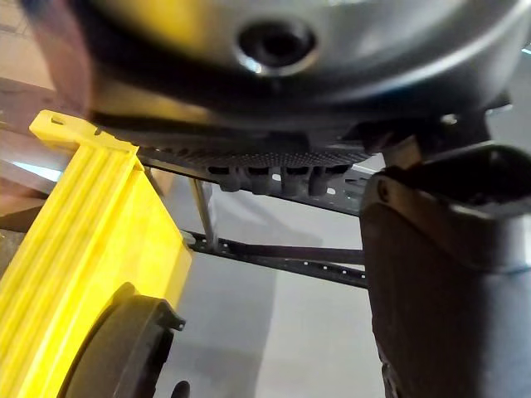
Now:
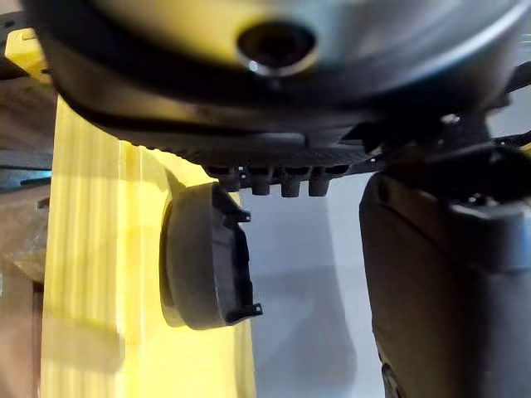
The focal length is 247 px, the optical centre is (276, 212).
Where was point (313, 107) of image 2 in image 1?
on the gripper
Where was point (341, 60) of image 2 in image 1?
on the gripper
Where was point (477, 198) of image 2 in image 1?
on the gripper
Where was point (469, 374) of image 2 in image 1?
on the gripper
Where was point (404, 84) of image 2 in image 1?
on the gripper
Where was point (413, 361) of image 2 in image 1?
on the gripper
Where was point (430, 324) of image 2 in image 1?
on the gripper
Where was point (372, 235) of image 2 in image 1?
on the gripper
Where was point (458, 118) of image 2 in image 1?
on the gripper
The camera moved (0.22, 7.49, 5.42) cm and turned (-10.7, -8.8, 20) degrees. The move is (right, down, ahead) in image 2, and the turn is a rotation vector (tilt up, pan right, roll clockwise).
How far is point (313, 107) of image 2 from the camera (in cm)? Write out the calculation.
In image 1: it moves with the camera, so can't triangulate
Depth by eye ≈ 4.8 cm
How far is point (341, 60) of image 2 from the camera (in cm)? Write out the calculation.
In image 1: it moves with the camera, so can't triangulate
Depth by eye ≈ 4.2 cm
